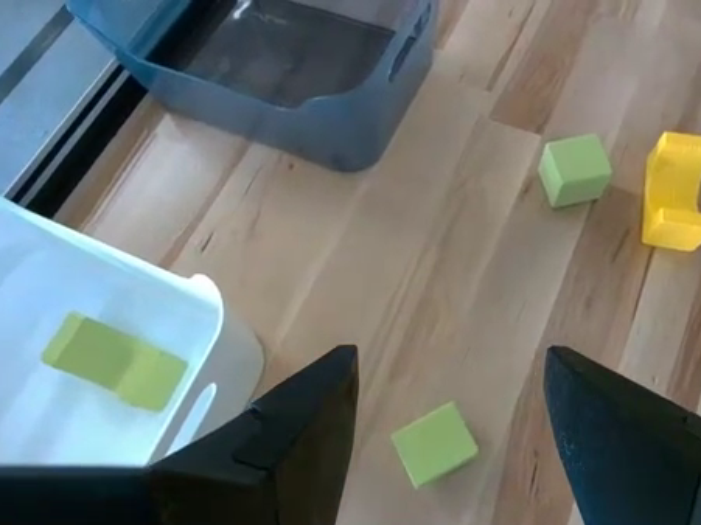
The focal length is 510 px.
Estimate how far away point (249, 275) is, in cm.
30.8
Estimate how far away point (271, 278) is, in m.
0.307
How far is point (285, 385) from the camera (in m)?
0.084
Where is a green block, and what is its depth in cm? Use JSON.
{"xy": [112, 358], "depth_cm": 27.3}
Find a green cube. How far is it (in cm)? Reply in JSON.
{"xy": [434, 445], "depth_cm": 25.2}
